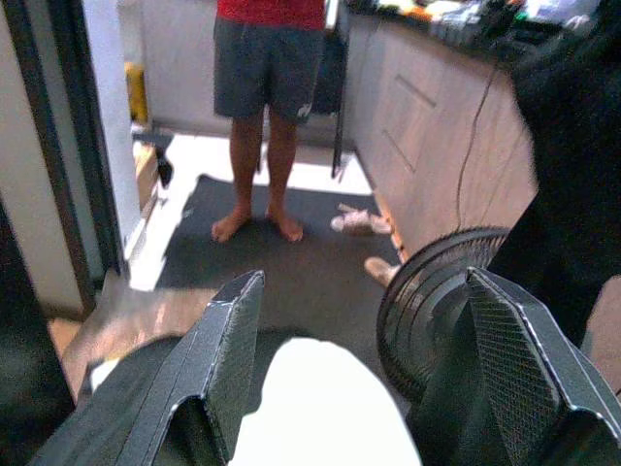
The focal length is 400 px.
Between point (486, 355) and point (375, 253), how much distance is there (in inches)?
52.26

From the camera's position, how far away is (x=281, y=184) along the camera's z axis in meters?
1.389

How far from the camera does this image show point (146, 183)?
128.4 cm

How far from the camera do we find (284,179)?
1381mm

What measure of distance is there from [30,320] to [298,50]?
1.020m

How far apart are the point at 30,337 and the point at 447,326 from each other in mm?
535

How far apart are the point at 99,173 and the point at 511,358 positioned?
1036mm

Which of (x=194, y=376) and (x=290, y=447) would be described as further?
(x=290, y=447)

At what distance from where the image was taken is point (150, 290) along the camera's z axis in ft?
3.609

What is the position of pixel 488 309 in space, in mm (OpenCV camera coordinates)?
(42, 18, 94)

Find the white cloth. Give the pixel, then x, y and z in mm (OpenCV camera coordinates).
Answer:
(331, 414), at (15, 151, 327)

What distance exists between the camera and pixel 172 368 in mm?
74

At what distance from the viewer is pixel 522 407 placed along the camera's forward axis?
0.250 feet

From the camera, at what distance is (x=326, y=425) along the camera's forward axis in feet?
1.035

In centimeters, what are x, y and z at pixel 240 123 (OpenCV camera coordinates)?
(-22.9, -34.2, 123.5)

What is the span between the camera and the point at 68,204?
84.4cm

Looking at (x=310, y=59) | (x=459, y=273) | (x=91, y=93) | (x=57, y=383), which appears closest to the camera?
(x=57, y=383)

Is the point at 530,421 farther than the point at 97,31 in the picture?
No
